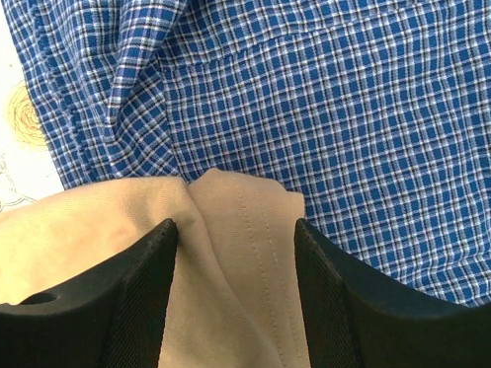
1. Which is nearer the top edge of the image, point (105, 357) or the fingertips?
The fingertips are nearer the top of the image than point (105, 357).
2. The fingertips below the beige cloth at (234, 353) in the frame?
No.
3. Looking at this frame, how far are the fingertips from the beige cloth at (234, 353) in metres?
Distance is 0.06 metres.
